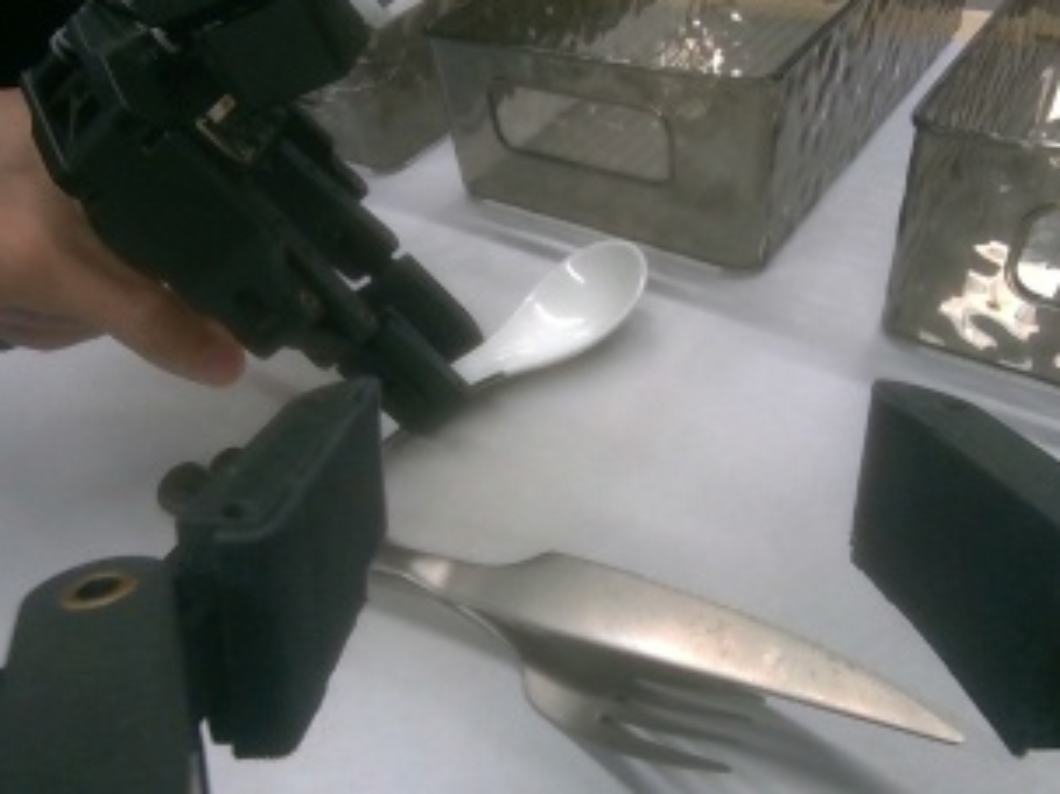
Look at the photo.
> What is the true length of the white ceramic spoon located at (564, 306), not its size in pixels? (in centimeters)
around 6.8 centimeters
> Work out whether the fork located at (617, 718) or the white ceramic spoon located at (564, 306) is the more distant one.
the white ceramic spoon
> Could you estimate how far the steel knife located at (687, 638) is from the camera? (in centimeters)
around 19.0 centimeters
